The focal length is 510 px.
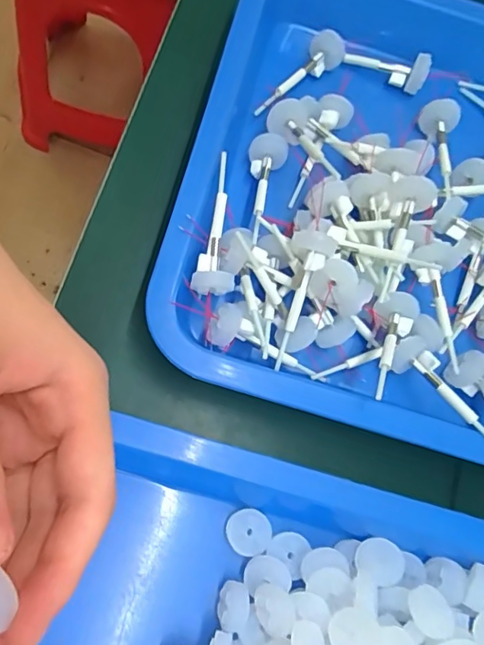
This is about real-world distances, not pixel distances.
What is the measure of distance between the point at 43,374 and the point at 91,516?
1.75 inches

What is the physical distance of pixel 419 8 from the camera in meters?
0.335

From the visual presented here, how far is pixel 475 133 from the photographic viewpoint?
355 millimetres

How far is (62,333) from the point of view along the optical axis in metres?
0.157

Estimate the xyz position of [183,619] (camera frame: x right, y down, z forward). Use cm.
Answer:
(-2.9, 13.8, 22.2)

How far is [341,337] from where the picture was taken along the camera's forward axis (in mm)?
267

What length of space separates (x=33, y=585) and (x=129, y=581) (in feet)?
0.365

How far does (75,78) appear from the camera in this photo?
1262mm

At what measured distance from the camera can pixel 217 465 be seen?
0.219 meters

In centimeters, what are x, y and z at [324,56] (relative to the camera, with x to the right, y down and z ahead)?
(4.3, -15.5, 32.8)

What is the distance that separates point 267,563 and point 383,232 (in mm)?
174

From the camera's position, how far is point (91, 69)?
1.273m

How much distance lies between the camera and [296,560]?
0.236 m

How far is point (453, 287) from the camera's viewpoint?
0.308 m

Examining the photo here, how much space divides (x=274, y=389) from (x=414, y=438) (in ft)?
0.226

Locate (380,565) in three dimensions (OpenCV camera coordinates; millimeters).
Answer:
(60, 113, 237)
